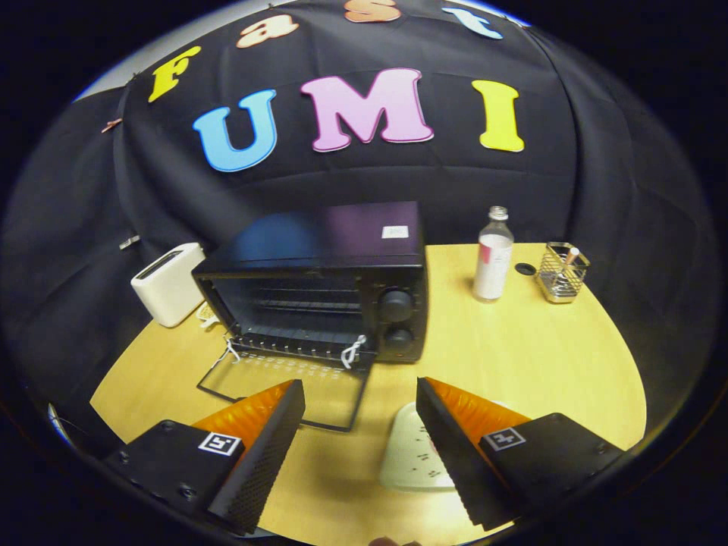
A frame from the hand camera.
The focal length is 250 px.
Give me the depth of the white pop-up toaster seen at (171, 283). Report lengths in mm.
about 459 mm
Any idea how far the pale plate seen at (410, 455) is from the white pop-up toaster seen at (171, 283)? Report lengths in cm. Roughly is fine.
about 61 cm
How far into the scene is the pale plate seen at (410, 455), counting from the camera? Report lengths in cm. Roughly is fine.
about 21 cm
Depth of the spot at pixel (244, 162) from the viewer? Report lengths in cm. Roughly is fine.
about 66 cm
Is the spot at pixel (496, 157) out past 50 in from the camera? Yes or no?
no
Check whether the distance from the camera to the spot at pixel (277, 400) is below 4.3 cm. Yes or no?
no
